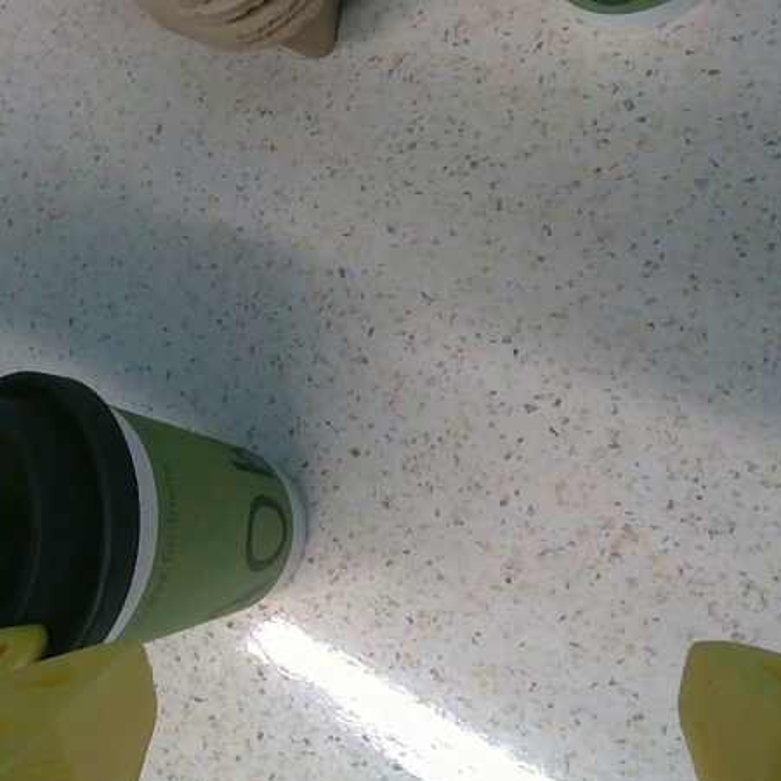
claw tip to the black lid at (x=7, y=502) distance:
12.5 cm
